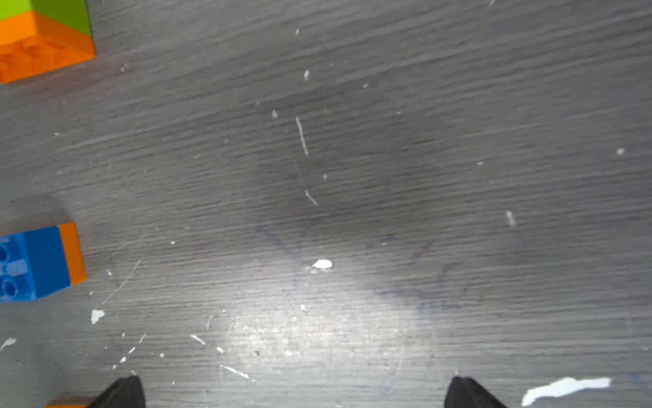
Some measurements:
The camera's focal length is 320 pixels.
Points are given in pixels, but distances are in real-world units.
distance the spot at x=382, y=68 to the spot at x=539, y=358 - 130 mm
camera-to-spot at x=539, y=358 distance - 140 mm
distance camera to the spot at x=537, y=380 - 141 mm
